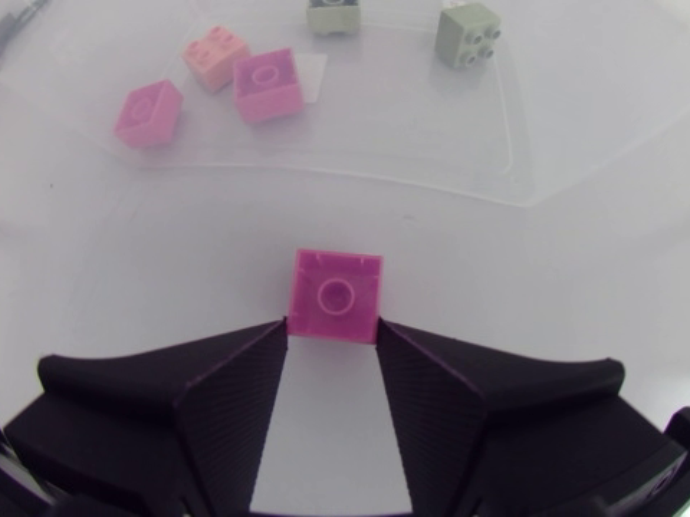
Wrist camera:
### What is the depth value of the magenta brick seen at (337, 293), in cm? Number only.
11.0

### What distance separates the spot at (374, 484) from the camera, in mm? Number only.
117

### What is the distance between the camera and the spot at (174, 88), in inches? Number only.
5.7

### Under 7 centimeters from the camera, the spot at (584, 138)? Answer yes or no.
No.

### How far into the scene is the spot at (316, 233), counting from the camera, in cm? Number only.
14.3

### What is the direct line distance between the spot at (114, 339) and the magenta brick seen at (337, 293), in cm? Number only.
12.3

